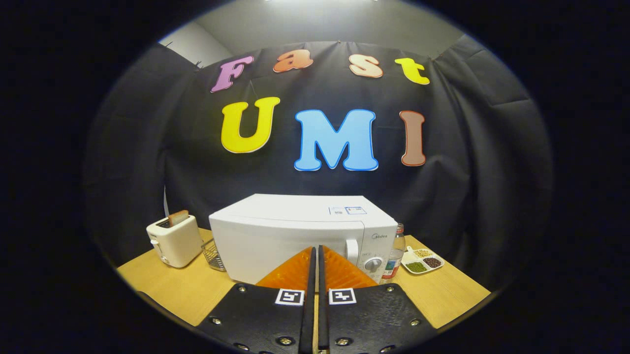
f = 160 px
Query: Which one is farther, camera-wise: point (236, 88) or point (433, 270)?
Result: I'd go with point (236, 88).
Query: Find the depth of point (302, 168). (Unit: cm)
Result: Depth: 62.8 cm.
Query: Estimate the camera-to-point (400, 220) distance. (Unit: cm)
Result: The depth is 65.1 cm.
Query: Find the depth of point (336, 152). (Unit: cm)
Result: Close to 61.6 cm.
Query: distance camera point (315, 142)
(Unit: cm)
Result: Roughly 61.8 cm.
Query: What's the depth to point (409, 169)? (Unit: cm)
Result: Point (409, 169) sits about 62.8 cm away.
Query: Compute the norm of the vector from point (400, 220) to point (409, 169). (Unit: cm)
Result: Approximately 26.2 cm.
